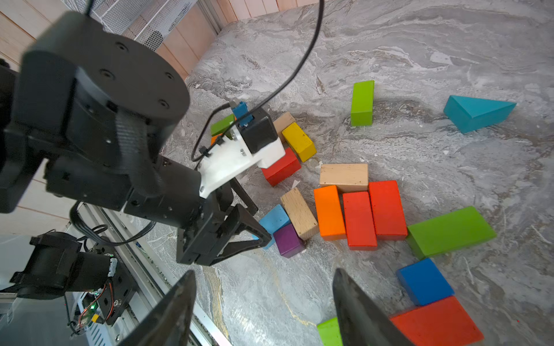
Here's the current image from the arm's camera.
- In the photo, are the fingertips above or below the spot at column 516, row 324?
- above
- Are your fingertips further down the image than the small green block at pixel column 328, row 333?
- no
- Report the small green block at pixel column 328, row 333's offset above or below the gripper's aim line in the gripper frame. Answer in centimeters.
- down by 13.6 cm
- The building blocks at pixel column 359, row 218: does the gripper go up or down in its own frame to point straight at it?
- down
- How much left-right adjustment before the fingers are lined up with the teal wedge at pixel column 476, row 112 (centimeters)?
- right by 24.3 cm
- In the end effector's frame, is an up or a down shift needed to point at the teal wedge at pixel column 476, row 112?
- up
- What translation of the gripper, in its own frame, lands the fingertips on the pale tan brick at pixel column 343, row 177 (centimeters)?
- right by 10.1 cm / down by 3.4 cm / forward by 16.5 cm
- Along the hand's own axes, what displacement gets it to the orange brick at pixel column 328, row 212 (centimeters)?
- right by 7.8 cm / down by 6.5 cm / forward by 13.5 cm
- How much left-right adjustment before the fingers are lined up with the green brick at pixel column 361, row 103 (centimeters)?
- right by 14.4 cm
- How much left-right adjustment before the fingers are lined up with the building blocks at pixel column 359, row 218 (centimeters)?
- right by 10.8 cm
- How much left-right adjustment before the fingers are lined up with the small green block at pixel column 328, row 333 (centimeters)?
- right by 6.3 cm
